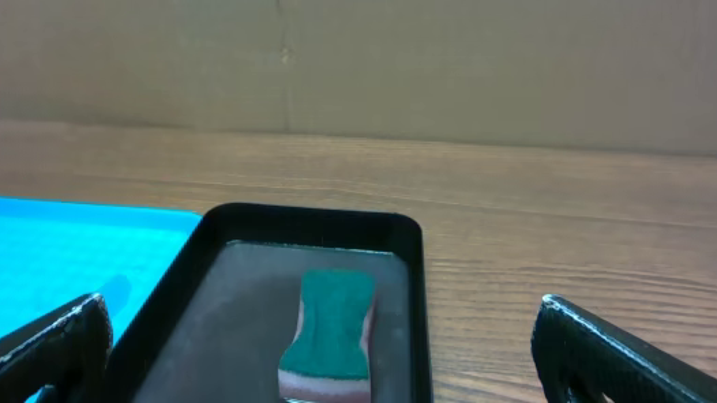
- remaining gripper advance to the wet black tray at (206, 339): 0.157 m
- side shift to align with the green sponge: right by 0.003 m
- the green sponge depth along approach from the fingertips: 0.117 m
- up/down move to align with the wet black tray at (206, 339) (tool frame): down by 0.176 m
